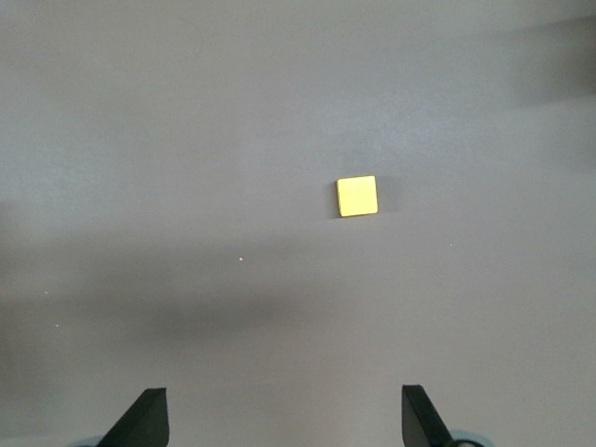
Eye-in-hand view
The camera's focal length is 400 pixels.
Euclidean distance, fingertips → the block located at column 356, row 196?
Answer:
approximately 39.4 centimetres
